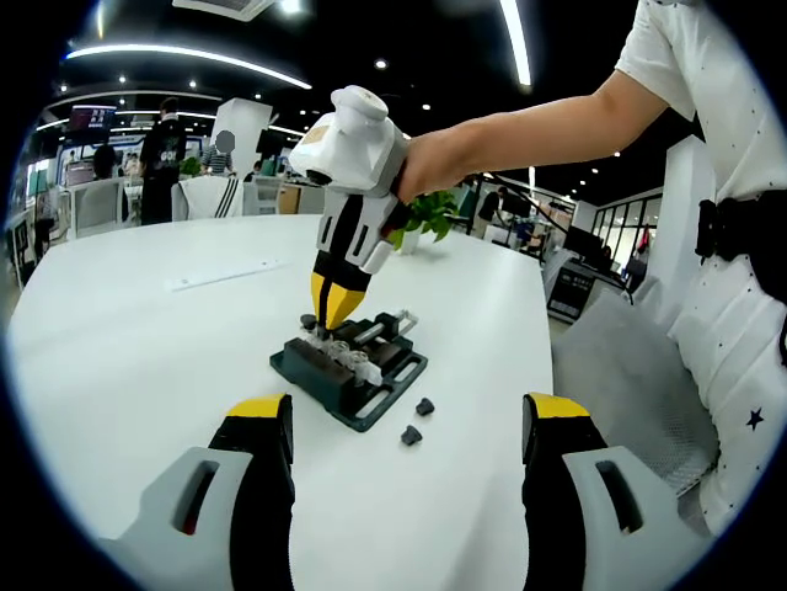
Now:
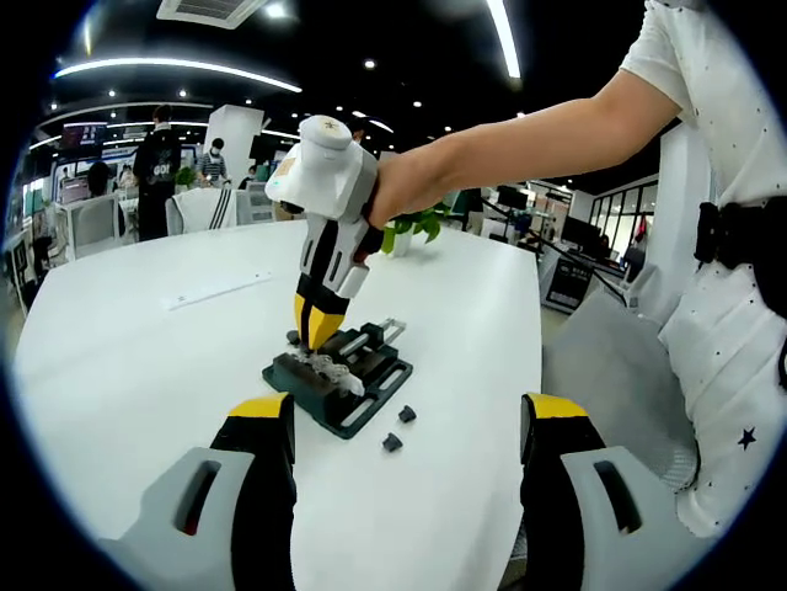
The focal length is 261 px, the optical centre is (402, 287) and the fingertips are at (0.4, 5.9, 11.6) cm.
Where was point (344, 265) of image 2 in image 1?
[371, 238]
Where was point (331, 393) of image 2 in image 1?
[347, 381]
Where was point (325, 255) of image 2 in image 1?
[346, 231]
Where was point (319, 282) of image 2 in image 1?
[340, 258]
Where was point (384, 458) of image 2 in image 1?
[401, 452]
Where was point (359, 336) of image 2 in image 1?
[374, 326]
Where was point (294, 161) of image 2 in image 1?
[328, 128]
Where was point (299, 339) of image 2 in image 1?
[315, 320]
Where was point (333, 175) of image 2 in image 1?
[367, 145]
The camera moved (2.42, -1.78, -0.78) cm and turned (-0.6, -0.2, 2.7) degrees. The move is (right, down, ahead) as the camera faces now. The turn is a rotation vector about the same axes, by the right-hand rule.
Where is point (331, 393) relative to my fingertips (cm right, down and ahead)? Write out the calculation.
Same point in image 1: (347, 381)
Lens distortion: too large to triangulate
Depth by eye ≈ 22.5 cm
Right of the camera ≈ -6.7 cm
Down from the camera ≈ 10.0 cm
From the fingertips = (right, down, depth) - fingertips = (-6.7, 10.0, 22.5) - (0.4, 5.9, 11.6) = (-7.1, 4.1, 10.9) cm
If I closed now, would that point be between the fingertips? no
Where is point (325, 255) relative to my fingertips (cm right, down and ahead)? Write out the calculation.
Same point in image 1: (346, 231)
Lens distortion: too large to triangulate
Depth by eye ≈ 24.7 cm
Right of the camera ≈ -7.6 cm
Down from the camera ≈ -3.1 cm
From the fingertips = (right, down, depth) - fingertips = (-7.6, -3.1, 24.7) - (0.4, 5.9, 11.6) = (-8.0, -9.0, 13.1) cm
If I closed now, would that point be between the fingertips? no
